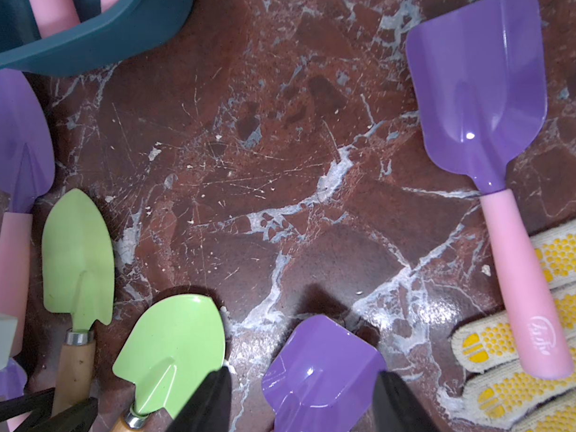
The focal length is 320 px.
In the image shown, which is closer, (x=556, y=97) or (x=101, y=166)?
(x=556, y=97)

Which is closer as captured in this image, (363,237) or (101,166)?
(363,237)

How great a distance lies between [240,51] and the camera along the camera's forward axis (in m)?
0.213

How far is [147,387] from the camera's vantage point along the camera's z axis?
0.862ft

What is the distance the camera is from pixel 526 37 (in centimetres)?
16.2

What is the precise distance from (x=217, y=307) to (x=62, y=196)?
14.8 cm

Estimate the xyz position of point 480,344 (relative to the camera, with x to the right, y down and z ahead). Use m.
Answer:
(0.128, 0.079, 0.208)

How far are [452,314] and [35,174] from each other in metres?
0.324

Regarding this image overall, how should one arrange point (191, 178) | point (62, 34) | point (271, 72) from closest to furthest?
point (62, 34), point (271, 72), point (191, 178)

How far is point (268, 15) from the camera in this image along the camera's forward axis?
20.6cm

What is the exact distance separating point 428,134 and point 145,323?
23.6 centimetres

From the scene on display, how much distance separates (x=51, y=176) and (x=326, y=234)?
0.692ft

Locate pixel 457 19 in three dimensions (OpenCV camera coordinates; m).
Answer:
(0.094, -0.102, 0.168)

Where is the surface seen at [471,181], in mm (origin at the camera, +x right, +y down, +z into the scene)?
(118, -21, 198)

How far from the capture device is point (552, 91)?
18.2 centimetres

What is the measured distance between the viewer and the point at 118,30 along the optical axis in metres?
0.172

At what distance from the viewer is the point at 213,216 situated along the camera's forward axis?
236 millimetres

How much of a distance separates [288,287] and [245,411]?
0.338 feet

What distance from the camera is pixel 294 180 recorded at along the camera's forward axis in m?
0.220

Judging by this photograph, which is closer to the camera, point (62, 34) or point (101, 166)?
point (62, 34)

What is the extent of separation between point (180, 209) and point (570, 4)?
0.276 m

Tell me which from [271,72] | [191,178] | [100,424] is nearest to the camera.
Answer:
[271,72]

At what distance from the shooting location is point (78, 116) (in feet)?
0.802
